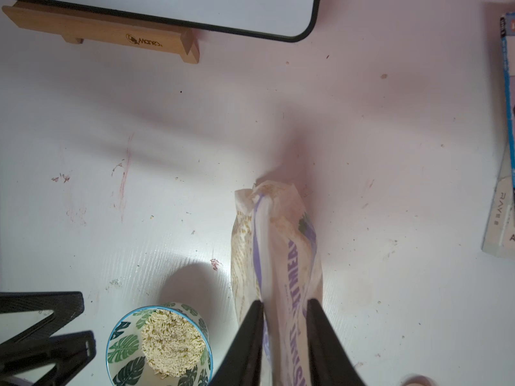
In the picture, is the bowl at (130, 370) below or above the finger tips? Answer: below
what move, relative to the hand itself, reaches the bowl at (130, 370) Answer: left by 7.3 inches, down by 8.3 inches and forward by 3.1 inches
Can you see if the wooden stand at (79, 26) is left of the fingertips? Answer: yes
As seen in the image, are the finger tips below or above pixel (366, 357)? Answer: above
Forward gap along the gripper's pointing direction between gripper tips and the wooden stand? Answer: 8.3 inches
